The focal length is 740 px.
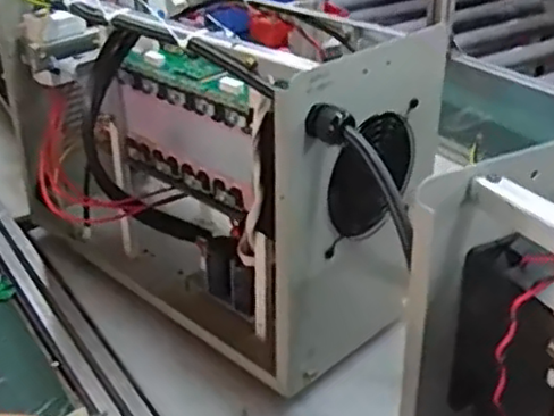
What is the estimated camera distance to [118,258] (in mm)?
890

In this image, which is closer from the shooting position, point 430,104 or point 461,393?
point 461,393

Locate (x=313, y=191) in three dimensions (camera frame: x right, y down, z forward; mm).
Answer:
(29, -13, 591)

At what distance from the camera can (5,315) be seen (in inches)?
31.62

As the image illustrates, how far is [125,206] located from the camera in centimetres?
77.9

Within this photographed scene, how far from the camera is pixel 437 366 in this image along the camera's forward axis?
0.466 metres

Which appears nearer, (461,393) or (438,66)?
(461,393)

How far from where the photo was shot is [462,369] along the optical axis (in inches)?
18.49

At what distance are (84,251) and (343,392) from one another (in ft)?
1.303

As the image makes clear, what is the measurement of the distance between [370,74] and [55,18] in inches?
15.75

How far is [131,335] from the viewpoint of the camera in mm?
788

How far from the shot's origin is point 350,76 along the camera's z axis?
574mm

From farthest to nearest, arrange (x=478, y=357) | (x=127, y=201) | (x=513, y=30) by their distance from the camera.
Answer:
(x=513, y=30) → (x=127, y=201) → (x=478, y=357)

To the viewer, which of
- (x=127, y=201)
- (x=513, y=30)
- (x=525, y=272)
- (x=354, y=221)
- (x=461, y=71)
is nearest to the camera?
(x=525, y=272)

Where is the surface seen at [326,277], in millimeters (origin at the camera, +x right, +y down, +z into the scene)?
(55, 77, 829)

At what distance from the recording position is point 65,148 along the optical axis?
2.961 feet

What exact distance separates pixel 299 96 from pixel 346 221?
13.3 centimetres

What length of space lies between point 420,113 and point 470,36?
1.295m

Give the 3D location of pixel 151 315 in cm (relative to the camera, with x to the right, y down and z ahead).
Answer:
(-13.6, 11.6, 80.7)

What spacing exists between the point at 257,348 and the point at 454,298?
314 millimetres

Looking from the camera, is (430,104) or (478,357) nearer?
(478,357)

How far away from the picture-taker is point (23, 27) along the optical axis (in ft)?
2.741
